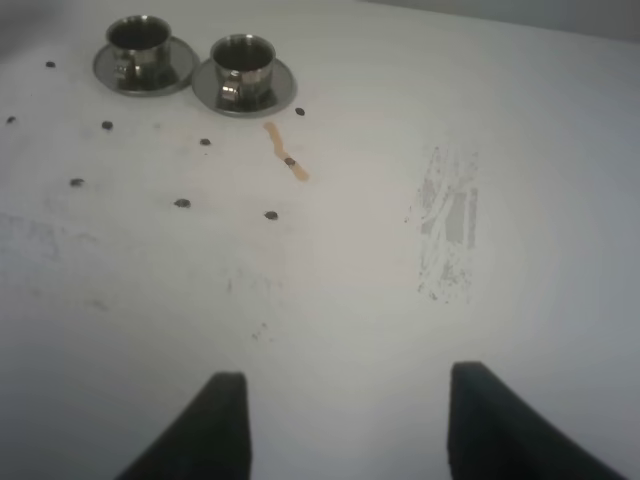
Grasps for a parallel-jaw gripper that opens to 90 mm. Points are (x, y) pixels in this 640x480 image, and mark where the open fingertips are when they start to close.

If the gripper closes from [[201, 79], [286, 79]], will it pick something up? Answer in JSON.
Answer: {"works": true}

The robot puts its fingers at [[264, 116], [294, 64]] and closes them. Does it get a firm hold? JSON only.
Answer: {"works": false, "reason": "slips"}

